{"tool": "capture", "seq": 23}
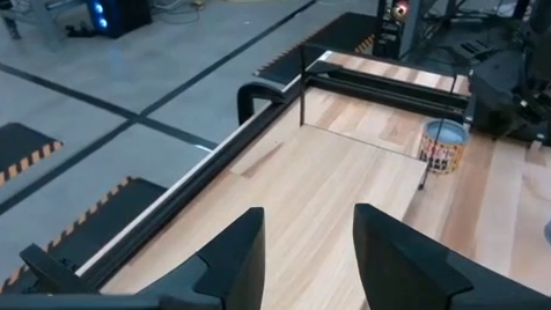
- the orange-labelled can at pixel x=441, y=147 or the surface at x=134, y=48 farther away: the surface at x=134, y=48
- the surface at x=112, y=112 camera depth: 2.30 m
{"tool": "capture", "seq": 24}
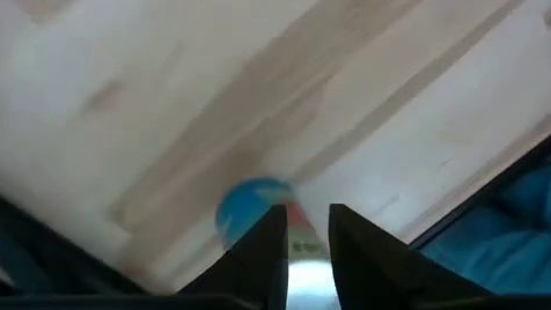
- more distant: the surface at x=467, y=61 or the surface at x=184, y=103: the surface at x=467, y=61
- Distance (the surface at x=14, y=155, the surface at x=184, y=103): 0.11 m
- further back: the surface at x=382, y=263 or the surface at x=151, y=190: the surface at x=151, y=190
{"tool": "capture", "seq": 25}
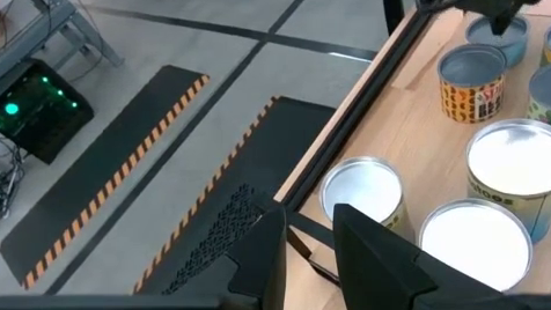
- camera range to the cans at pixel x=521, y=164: 0.27 m
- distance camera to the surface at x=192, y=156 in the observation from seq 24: 0.26 m
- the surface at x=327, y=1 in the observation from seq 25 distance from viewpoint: 2.24 m
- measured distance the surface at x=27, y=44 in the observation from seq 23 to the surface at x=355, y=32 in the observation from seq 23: 2.80 m
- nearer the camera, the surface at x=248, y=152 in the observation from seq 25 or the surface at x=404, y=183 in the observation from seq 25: the surface at x=404, y=183 in the observation from seq 25
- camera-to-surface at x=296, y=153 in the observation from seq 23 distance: 0.56 m
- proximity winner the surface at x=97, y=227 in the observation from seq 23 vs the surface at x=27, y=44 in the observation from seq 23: the surface at x=97, y=227 in the observation from seq 23
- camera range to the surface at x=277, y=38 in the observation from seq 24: 0.24 m
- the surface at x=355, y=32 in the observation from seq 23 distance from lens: 3.15 m
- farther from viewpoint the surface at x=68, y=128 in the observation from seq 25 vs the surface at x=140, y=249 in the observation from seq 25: the surface at x=68, y=128 in the observation from seq 25
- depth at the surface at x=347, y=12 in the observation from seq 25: 2.10 m
